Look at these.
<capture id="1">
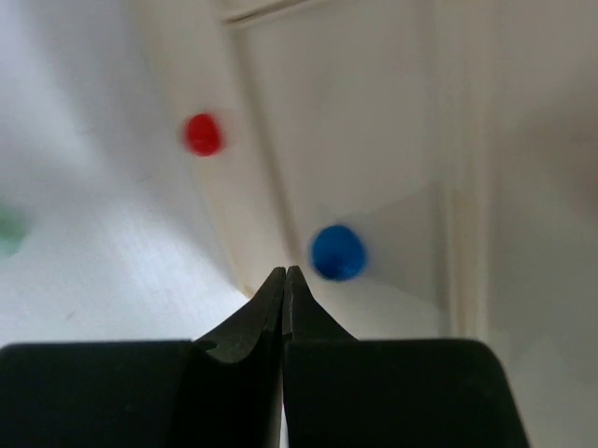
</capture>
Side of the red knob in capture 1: left.
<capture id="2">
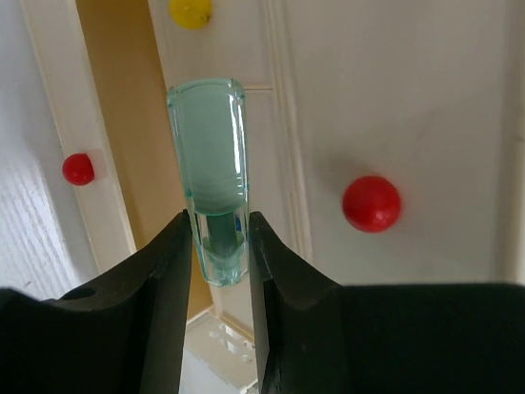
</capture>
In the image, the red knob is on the right.
